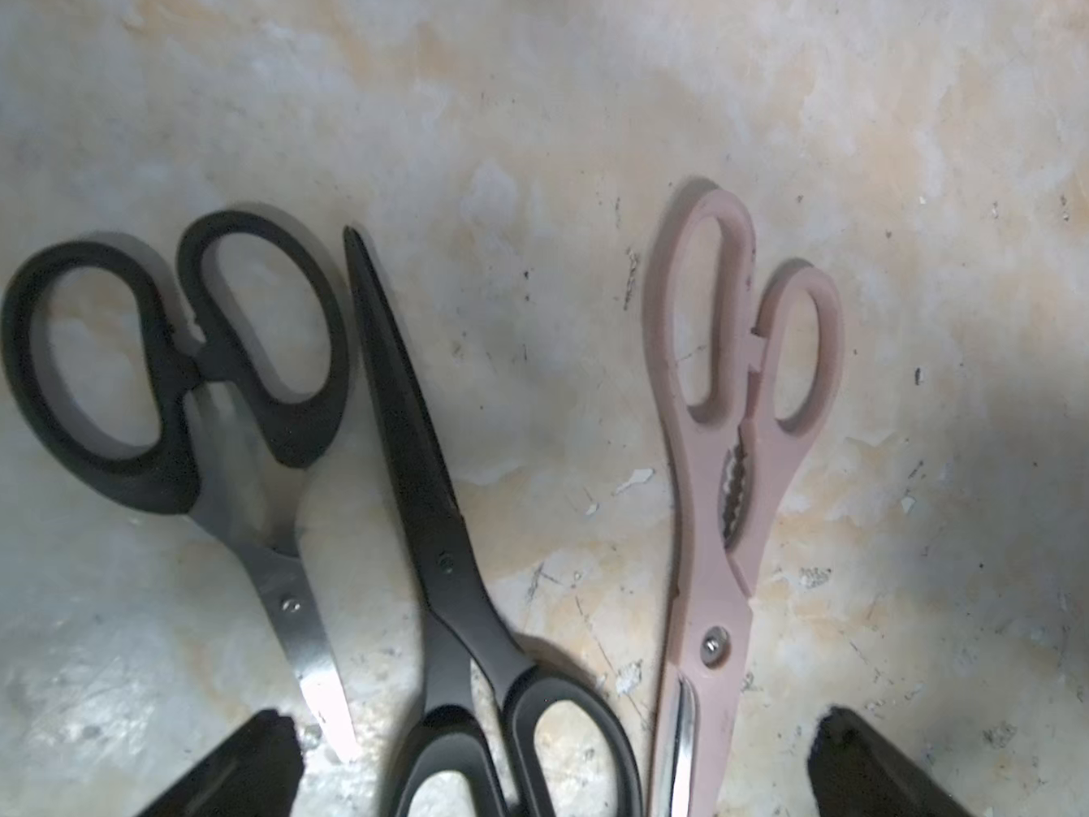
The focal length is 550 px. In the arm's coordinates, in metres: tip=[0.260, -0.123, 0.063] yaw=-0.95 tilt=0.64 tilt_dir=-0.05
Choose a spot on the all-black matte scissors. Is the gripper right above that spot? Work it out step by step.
All-black matte scissors: at (442, 560)
Spot straight below the gripper: (494, 645)
Error right in the picture ≈ -0.013 m
Error up in the picture ≈ 0.022 m
Picture right, in the arm's axes = (cos(yaw), sin(yaw)) = (cos(-0.95), sin(-0.95)) = (0.582, -0.813)
Picture up, in the arm's axes = (-sin(yaw), cos(yaw)) = (0.813, 0.582)
Move = error right × picture right + error up × picture up = -0.013 × (0.582, -0.813) + 0.022 × (0.813, 0.582) = (0.010, 0.023) m
Target = tip + move = (0.260, -0.123) + (0.010, 0.023) = (0.270, -0.100) m
Length of the move = √(0.010² + 0.023²) = 0.025 m
Lined up (within 0.02 m)? 0.025 ≥ 0.02, so no
